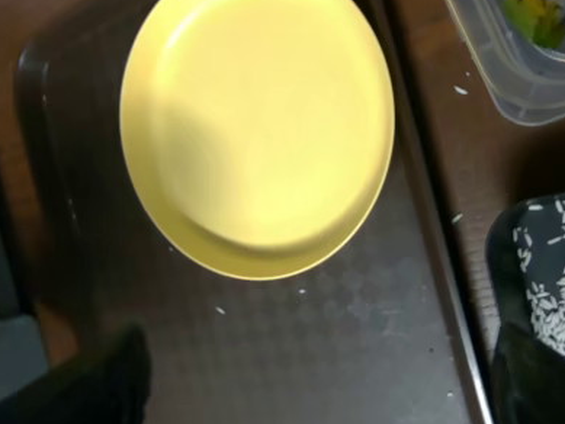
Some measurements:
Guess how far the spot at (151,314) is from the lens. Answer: Around 35.9 centimeters.
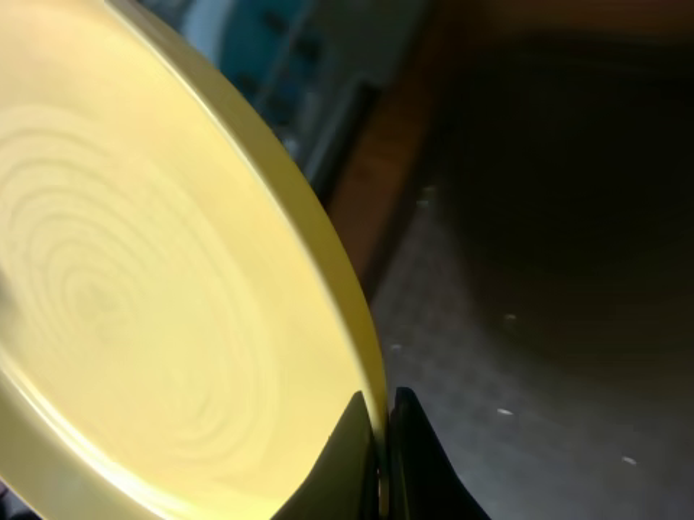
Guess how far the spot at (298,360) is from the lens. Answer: Around 11.7 centimeters.
